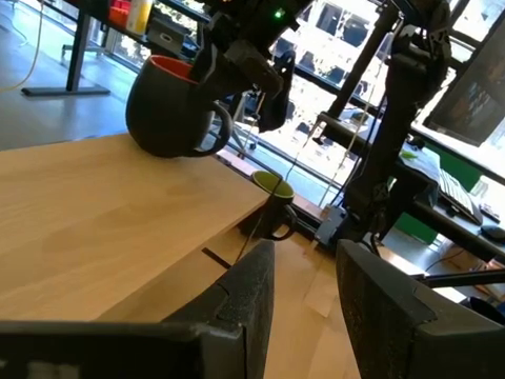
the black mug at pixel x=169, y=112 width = 4.7 inches
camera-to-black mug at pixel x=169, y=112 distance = 15.3 inches
